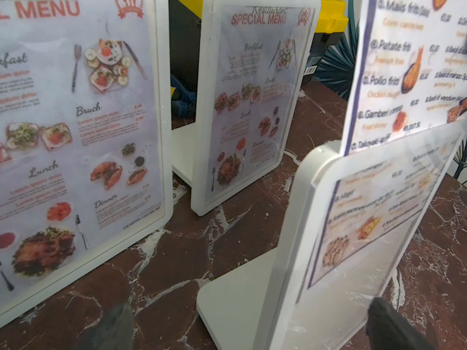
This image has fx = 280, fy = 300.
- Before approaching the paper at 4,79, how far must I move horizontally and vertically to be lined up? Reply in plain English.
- It needs 136 millimeters to the left and 50 millimeters up.
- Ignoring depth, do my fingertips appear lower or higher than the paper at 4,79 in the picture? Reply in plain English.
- The fingertips are lower in the picture.
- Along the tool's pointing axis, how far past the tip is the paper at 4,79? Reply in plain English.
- 94 millimeters from the fingertips.
